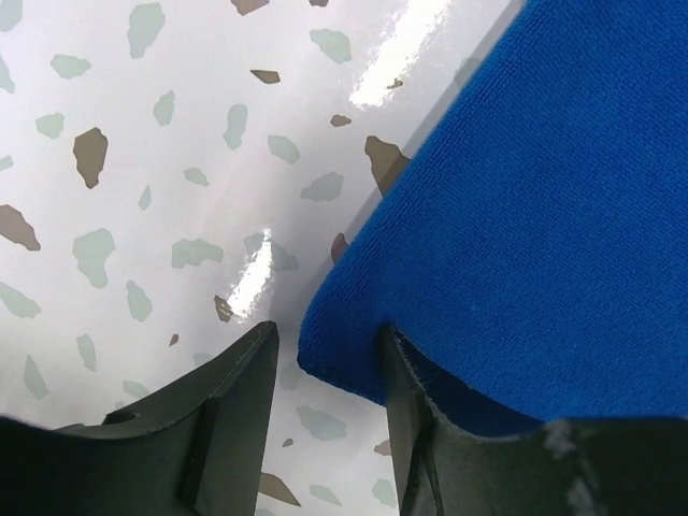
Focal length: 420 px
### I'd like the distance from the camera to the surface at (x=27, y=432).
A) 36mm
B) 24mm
A)

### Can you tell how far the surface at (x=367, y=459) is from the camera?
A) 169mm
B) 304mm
A)

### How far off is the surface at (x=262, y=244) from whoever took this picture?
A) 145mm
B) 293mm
A)

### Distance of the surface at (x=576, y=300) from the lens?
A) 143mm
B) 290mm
A)

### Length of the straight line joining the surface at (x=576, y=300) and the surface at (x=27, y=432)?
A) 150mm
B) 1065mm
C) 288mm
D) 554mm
A)

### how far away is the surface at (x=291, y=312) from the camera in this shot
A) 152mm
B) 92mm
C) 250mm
A)

